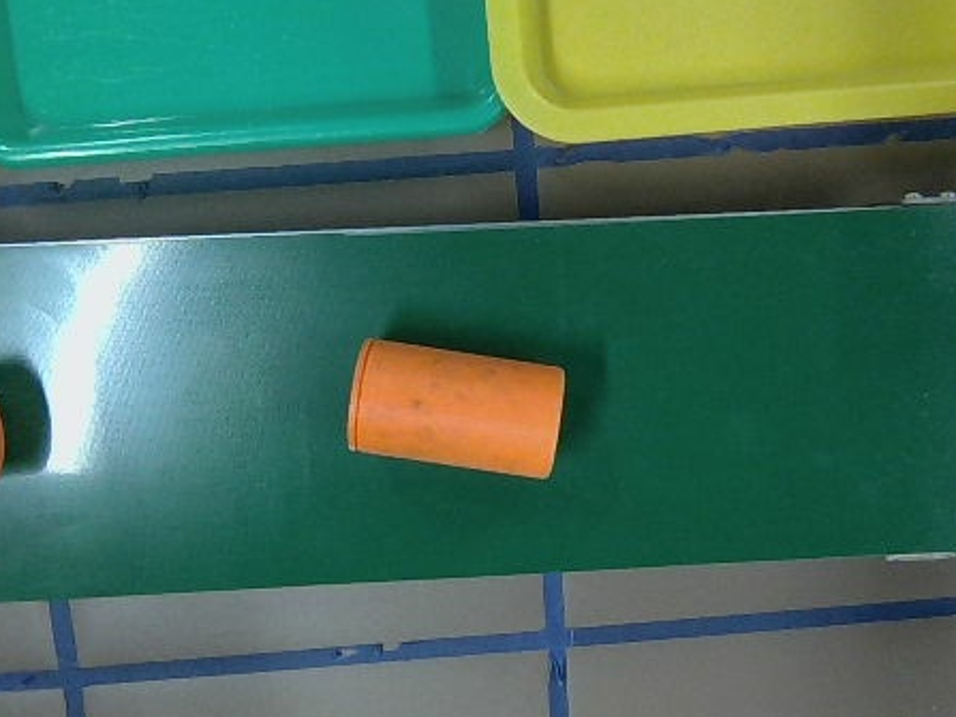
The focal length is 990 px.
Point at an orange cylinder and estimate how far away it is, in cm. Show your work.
Pixel: (437, 405)
Edges: (351, 393), (558, 424)
Size in the image = √((558 - 351)² + (424 - 393)²) = 209 px
Physical size ≈ 8.1 cm
Depth = focal length · physical size / size in the image = 990 · 8.1 / 209 = 38.4 cm
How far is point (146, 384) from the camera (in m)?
0.41
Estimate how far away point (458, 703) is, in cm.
51.2
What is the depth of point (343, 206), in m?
0.47
